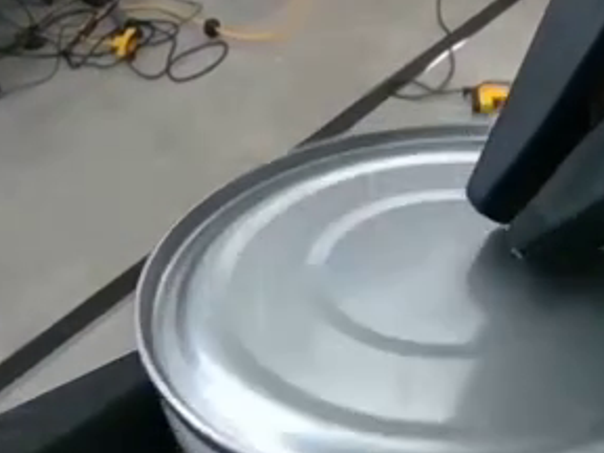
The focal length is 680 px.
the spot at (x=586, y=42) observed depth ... 9 cm.
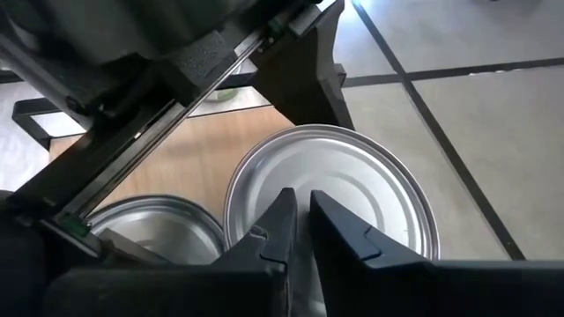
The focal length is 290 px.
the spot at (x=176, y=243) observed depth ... 17 cm.
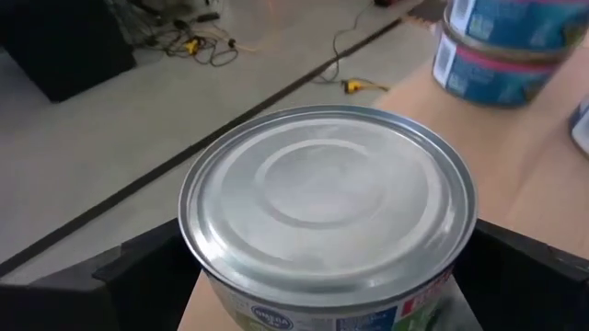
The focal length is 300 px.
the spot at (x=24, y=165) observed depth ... 156 cm.
